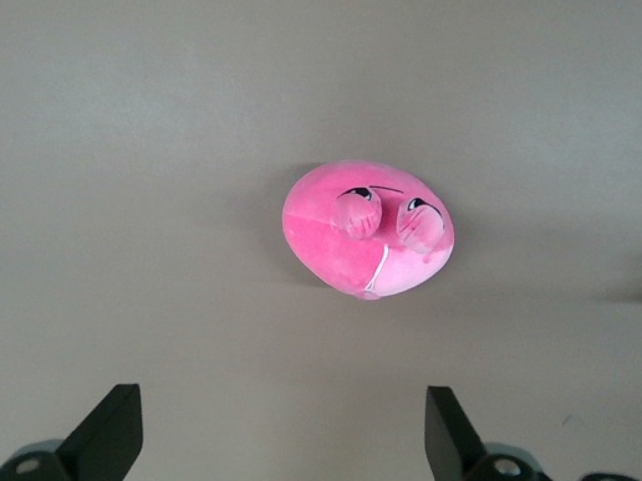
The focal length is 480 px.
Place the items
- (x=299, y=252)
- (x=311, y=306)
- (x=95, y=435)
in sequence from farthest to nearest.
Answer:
(x=311, y=306) → (x=299, y=252) → (x=95, y=435)

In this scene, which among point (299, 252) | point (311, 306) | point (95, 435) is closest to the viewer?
point (95, 435)

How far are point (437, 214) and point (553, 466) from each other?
0.473 meters

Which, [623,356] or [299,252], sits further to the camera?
[623,356]

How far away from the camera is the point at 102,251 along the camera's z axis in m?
0.622

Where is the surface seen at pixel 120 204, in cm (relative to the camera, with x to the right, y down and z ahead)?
(-25.7, -4.6, 61.1)

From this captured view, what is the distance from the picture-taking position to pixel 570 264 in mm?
631

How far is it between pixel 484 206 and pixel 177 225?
394 mm

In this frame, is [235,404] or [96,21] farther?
[235,404]

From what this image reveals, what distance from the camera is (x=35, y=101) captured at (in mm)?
588

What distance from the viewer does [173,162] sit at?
60.3cm

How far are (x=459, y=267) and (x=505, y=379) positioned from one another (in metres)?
0.171

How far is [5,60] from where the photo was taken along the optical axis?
57.9 cm

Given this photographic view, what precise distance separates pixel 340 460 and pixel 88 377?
1.198ft

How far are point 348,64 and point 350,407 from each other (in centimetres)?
45.0

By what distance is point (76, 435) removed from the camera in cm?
12.0

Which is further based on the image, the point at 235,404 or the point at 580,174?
the point at 235,404

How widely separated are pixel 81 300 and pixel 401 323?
0.425 metres

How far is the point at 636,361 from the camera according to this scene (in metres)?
0.654

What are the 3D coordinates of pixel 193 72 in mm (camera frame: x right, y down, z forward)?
(-156, -206, 584)

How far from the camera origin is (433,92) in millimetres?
592

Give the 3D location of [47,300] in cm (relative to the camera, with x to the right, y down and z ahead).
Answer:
(-36.3, 7.9, 63.2)

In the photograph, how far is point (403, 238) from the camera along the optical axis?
0.444 meters
